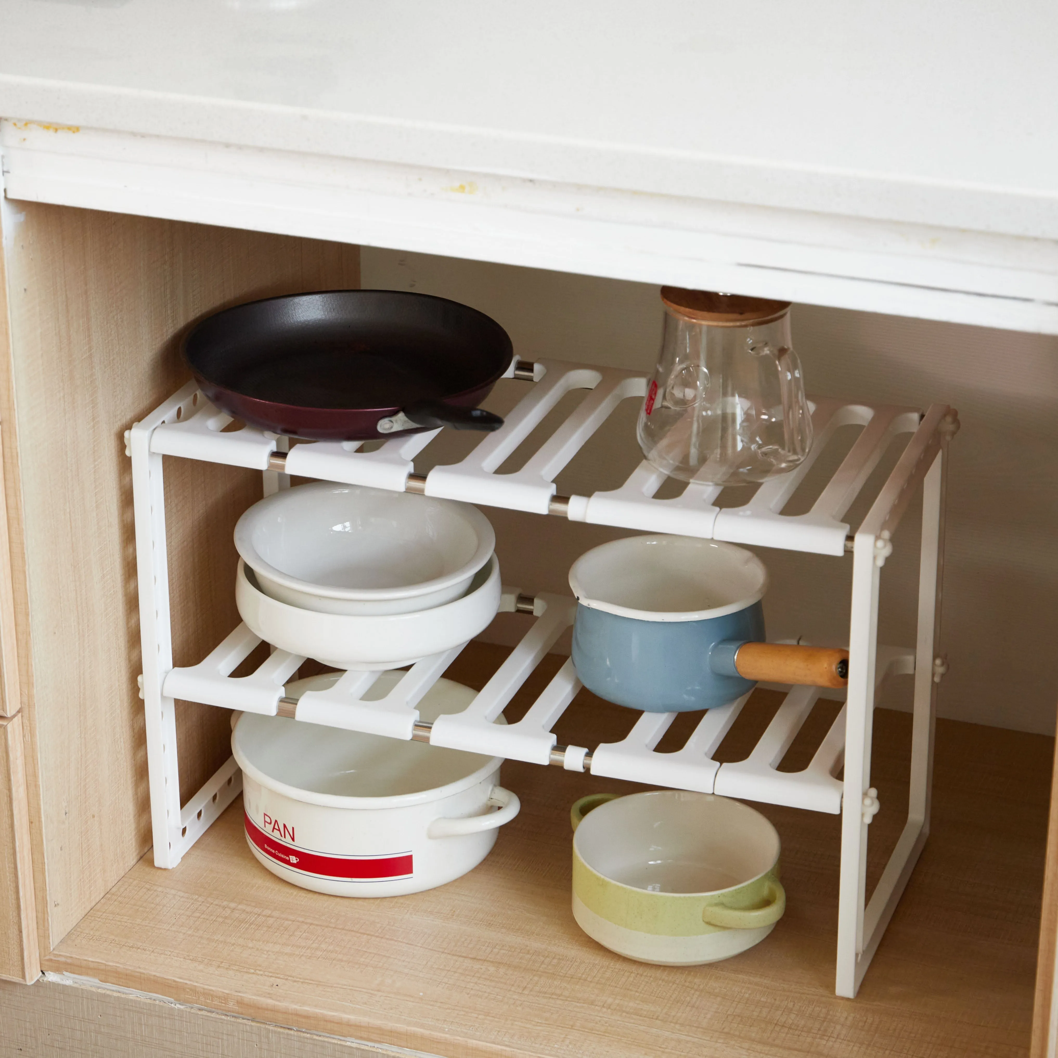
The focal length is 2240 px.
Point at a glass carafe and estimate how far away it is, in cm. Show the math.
Pixel: (725, 391)
Edges: (721, 295), (729, 484)
Size in the image = √((729 - 721)² + (484 - 295)²) = 189 px
Real size ≈ 14.3 cm
Distance = focal length · real size / size in the image = 2240 · 14.3 / 189 = 169.5 cm
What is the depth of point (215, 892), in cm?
184.4
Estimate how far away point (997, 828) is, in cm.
195.1
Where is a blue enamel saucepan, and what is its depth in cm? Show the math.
Pixel: (681, 625)
Edges: (573, 594), (846, 670)
Size in the image = √((846 - 573)² + (670 - 594)²) = 283 px
Real size ≈ 22.1 cm
Distance = focal length · real size / size in the image = 2240 · 22.1 / 283 = 174.9 cm
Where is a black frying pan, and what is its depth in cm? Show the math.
Pixel: (351, 363)
Edges: (186, 360), (507, 366)
Size in the image = √((507 - 186)² + (366 - 360)²) = 321 px
Real size ≈ 26.1 cm
Distance = focal length · real size / size in the image = 2240 · 26.1 / 321 = 182.1 cm
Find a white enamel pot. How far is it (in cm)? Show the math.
Pixel: (367, 800)
Edges: (242, 785), (513, 817)
Size in the image = √((513 - 242)² + (817 - 785)²) = 273 px
Real size ≈ 22.4 cm
Distance = focal length · real size / size in the image = 2240 · 22.4 / 273 = 183.8 cm
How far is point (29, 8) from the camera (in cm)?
164.8
